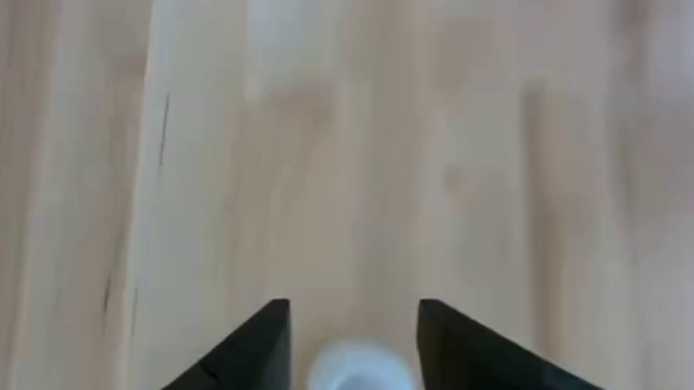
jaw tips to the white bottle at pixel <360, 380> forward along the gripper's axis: 7.2 centimetres
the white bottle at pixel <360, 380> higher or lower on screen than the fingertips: lower
